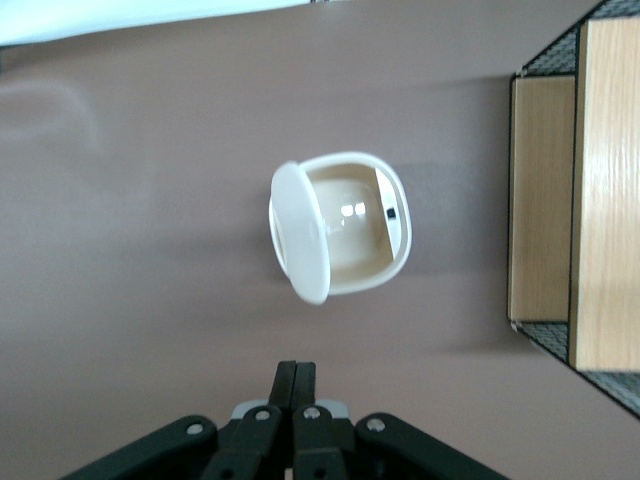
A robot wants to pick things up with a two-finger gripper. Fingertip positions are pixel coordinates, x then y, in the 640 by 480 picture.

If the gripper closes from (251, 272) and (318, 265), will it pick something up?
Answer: No

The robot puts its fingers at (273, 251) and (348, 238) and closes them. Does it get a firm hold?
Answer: Yes

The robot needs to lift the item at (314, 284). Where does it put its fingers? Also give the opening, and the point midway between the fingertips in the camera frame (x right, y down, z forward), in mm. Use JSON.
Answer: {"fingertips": [[256, 234], [338, 225]], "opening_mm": 68, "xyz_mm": [-22, -9, 311]}

